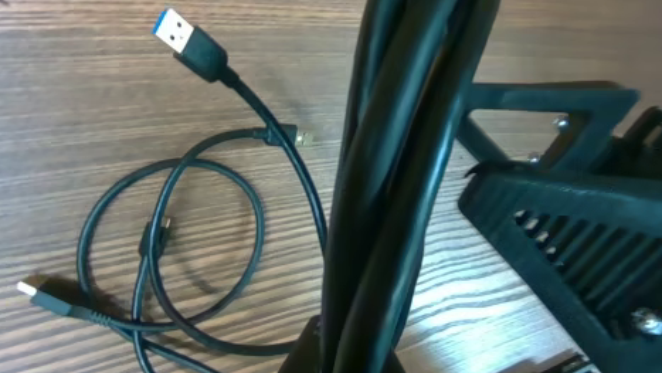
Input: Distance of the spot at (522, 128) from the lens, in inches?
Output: Relative to the camera, the spot at (522, 128) sits at a depth of 16.8 inches.
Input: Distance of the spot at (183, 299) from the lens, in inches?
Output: Relative to the camera, the spot at (183, 299) sits at a depth of 12.2 inches.
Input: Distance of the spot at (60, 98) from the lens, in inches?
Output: Relative to the camera, the spot at (60, 98) sits at a depth of 10.6 inches.
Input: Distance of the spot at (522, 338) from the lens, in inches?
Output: Relative to the camera, the spot at (522, 338) sits at a depth of 17.8 inches.
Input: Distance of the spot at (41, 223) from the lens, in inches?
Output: Relative to the camera, the spot at (41, 223) sits at a depth of 10.7 inches.
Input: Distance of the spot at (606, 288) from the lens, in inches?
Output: Relative to the camera, the spot at (606, 288) sits at a depth of 5.1 inches.
